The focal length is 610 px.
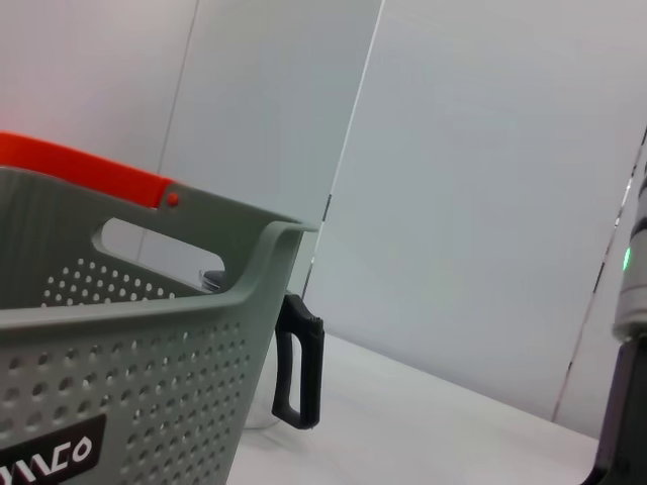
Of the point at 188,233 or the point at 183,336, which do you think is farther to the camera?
the point at 188,233

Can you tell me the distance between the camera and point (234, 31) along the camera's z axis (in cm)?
63.7

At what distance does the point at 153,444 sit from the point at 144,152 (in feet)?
1.19

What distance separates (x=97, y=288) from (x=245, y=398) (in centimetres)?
16.3

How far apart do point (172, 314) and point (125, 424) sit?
1.88 inches

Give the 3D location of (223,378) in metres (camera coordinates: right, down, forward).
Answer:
(-0.046, 0.065, 0.304)

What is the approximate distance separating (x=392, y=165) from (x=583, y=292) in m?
0.31

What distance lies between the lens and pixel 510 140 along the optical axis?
840mm

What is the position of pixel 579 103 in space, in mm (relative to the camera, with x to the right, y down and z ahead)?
(342, -186, 809)

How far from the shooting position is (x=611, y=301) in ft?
2.60

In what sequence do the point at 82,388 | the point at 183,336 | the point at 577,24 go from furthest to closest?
the point at 577,24 > the point at 183,336 > the point at 82,388

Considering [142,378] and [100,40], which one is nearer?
[142,378]

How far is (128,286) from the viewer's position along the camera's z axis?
0.43 metres

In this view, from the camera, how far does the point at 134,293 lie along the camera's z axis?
42.6 centimetres

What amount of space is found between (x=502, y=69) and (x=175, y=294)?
61.9cm

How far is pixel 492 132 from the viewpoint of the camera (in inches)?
33.40

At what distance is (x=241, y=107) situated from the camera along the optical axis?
2.237 ft

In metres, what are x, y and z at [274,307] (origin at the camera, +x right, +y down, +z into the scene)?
(-0.023, 0.033, 0.332)

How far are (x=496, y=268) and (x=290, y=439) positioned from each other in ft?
1.42

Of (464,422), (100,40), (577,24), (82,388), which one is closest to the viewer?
(82,388)

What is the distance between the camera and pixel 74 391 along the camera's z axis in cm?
21.1

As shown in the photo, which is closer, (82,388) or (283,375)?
(82,388)

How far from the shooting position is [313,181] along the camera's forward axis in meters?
0.88
